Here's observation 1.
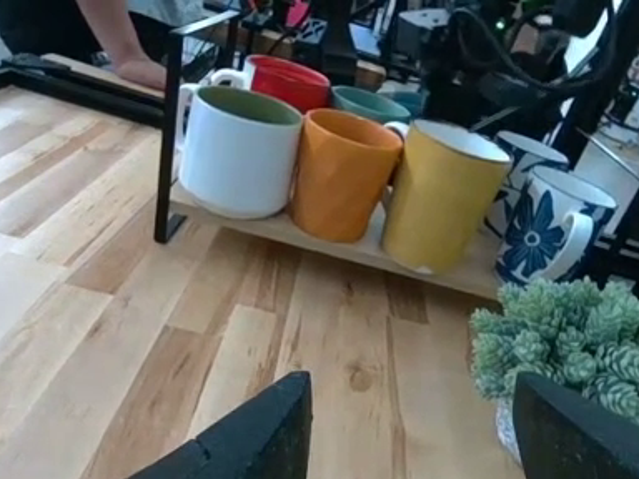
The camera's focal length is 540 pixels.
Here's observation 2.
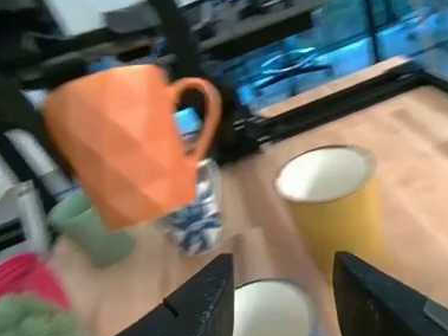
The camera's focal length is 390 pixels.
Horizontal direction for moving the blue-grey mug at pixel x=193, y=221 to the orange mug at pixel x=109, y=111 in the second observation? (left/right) Left
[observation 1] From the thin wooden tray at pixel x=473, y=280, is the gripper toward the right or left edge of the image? Left
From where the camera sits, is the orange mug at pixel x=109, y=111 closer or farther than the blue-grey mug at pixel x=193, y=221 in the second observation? Closer
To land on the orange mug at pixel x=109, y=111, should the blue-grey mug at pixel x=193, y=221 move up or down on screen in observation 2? Up
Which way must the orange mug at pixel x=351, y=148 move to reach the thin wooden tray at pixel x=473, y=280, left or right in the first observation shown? Right
